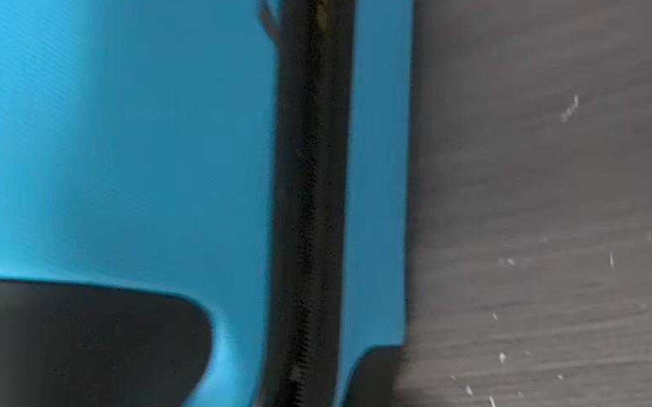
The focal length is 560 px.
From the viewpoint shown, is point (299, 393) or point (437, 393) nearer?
point (299, 393)

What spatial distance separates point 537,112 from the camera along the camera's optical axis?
25.9cm

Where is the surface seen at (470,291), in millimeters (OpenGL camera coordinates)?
(69, -40, -259)

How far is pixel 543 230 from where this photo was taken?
24.6 cm

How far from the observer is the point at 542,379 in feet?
0.767

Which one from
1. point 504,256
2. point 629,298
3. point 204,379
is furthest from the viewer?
point 504,256

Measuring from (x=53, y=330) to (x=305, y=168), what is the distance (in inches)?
3.40

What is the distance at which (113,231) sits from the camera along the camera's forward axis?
0.133 m

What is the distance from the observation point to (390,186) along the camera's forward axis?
243 millimetres

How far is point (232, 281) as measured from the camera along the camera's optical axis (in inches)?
6.24

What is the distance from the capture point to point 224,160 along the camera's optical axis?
6.34 inches

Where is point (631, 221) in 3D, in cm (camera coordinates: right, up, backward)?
(13.1, -0.7, -22.7)

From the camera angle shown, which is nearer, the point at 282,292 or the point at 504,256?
the point at 282,292

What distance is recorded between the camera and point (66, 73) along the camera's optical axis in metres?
0.131

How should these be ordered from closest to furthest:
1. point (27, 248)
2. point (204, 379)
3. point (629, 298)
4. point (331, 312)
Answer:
point (27, 248), point (204, 379), point (331, 312), point (629, 298)

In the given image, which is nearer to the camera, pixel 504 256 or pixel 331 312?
pixel 331 312

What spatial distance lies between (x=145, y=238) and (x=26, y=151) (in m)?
0.030

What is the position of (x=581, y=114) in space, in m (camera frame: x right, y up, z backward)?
(0.117, 0.037, -0.248)

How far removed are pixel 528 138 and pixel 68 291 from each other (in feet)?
0.675

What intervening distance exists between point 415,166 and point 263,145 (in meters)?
0.131

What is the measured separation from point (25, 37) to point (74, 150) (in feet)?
0.080

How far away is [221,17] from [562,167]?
163 millimetres

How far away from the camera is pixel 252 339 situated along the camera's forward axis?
164mm
